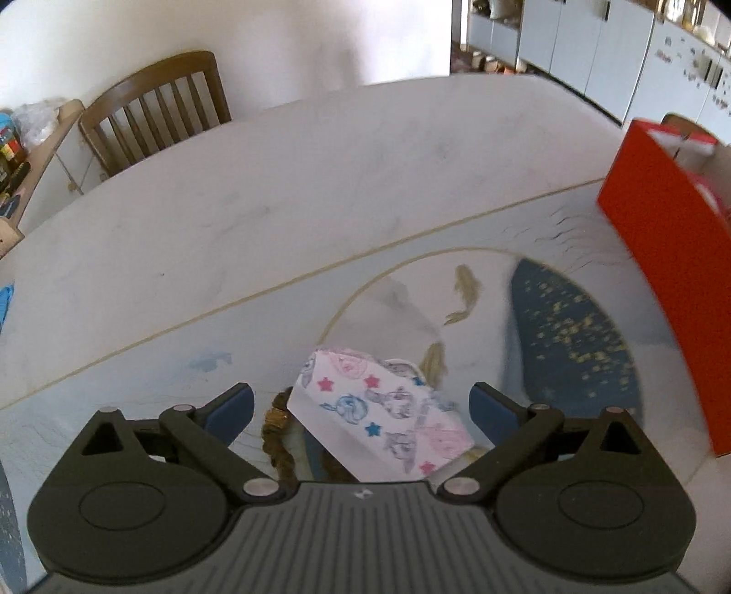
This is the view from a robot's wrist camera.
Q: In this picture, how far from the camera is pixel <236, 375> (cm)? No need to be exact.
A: 23 cm
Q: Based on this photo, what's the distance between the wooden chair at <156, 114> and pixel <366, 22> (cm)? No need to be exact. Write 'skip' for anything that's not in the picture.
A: 75 cm
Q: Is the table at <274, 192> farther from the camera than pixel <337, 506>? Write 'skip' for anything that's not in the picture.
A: yep
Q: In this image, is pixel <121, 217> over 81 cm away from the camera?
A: nope
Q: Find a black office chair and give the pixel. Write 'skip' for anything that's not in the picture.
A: skip
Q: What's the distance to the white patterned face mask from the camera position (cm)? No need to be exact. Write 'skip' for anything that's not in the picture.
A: 20 cm
